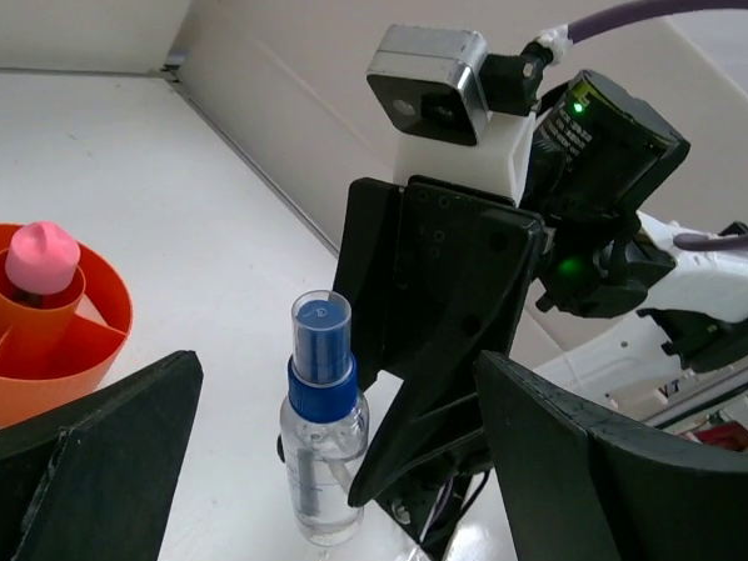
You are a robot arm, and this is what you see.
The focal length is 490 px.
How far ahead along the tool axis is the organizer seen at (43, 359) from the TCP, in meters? 0.127 meters.
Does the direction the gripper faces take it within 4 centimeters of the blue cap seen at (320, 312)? Yes.
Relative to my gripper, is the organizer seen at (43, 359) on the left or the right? Left.
